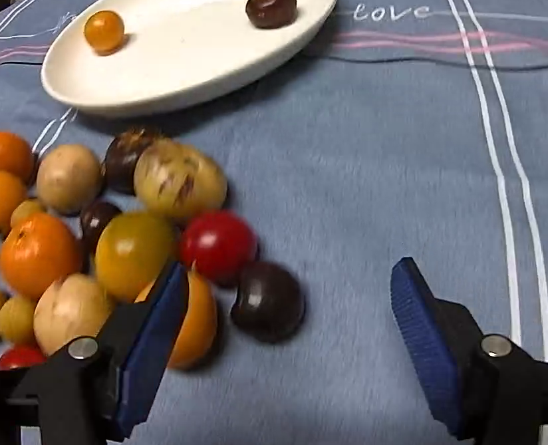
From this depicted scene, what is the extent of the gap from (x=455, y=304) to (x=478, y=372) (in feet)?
0.079

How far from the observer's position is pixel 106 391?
2.85 inches

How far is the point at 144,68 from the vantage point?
29.9 centimetres

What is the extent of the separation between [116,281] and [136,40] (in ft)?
0.847

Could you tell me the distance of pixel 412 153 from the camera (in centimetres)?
20.2

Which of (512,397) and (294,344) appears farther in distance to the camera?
(294,344)

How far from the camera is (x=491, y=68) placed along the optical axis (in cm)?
22.4

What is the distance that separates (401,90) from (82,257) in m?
0.206

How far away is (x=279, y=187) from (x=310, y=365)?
0.091 m

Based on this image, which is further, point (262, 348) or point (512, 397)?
point (262, 348)

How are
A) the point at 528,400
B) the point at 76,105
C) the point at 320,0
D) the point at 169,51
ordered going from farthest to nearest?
the point at 169,51 → the point at 320,0 → the point at 76,105 → the point at 528,400

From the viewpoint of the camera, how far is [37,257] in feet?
0.560

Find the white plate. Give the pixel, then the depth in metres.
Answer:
(191,88), 0.220 metres

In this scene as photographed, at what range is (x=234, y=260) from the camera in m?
0.165

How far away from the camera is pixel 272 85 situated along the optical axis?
25.6 cm

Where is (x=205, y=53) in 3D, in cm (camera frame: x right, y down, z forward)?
(-5.5, -12.9, 29.4)

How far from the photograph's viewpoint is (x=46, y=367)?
72mm

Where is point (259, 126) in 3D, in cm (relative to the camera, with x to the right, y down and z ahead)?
(-0.9, -5.6, 23.5)
